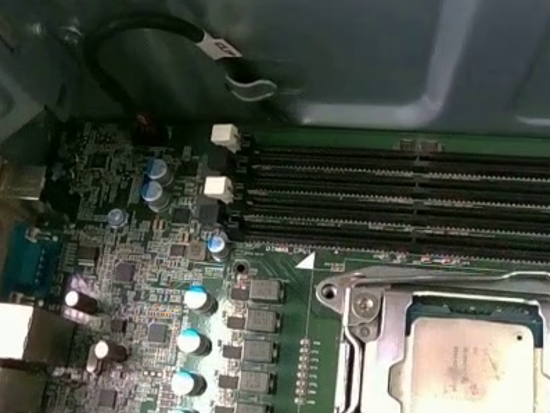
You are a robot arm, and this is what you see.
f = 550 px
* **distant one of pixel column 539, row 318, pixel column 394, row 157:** pixel column 394, row 157
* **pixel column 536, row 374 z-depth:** 0.162 metres
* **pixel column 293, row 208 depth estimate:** 0.198 metres
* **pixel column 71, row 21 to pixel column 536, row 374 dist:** 0.177 metres
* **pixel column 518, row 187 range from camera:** 0.188 metres
